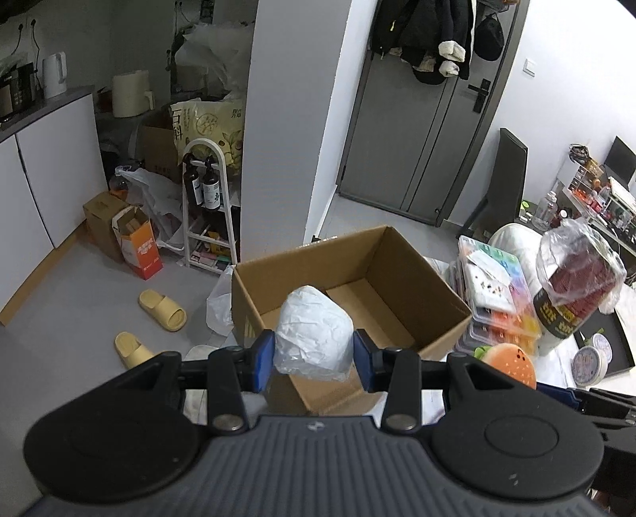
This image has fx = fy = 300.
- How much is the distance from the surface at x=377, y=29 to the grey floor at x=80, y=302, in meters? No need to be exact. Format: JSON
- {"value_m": 1.90}
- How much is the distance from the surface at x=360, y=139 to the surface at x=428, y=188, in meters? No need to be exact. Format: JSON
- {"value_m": 0.53}
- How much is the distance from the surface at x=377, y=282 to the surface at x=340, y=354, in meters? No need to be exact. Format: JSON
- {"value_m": 0.27}
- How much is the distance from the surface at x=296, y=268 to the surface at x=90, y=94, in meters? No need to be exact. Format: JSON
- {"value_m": 1.52}
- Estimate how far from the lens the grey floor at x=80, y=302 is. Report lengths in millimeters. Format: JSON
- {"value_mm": 1020}
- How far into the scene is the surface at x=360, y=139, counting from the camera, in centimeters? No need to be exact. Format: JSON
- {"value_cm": 168}
